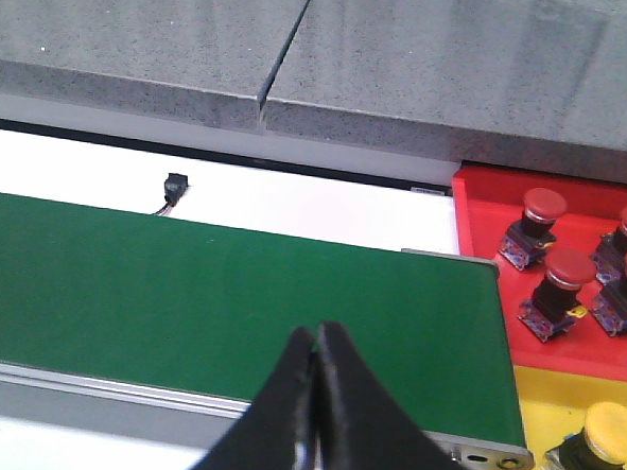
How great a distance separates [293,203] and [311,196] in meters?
0.023

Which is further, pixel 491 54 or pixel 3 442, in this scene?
pixel 491 54

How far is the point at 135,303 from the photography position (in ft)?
1.192

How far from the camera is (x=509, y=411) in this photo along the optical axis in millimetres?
329

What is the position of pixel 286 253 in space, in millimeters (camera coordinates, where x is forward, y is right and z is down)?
(410, -21, 14)

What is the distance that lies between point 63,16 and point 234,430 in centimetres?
69.9

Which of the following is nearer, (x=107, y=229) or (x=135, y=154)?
(x=107, y=229)

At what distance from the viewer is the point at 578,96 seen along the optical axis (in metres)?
0.591

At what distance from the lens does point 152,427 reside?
0.350 m

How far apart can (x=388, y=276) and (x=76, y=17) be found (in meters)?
0.515

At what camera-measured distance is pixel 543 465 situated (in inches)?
14.57

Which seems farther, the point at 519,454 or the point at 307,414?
the point at 519,454

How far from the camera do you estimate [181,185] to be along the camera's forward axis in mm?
559

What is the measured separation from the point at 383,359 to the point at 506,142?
0.289 m

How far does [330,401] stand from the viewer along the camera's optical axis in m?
0.086

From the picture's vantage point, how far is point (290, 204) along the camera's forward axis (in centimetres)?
56.3

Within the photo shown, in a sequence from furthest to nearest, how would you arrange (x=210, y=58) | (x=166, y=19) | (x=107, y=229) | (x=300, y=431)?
(x=166, y=19)
(x=210, y=58)
(x=107, y=229)
(x=300, y=431)

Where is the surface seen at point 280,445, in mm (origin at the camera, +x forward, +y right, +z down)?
(72, -4, 28)

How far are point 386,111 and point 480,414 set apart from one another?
313 millimetres

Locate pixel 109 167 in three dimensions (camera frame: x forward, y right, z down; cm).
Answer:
(58.8, -22.9, -7.6)

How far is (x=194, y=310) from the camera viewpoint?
0.364 meters

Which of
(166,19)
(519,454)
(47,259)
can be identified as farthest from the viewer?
(166,19)

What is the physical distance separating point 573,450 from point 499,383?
0.214 feet
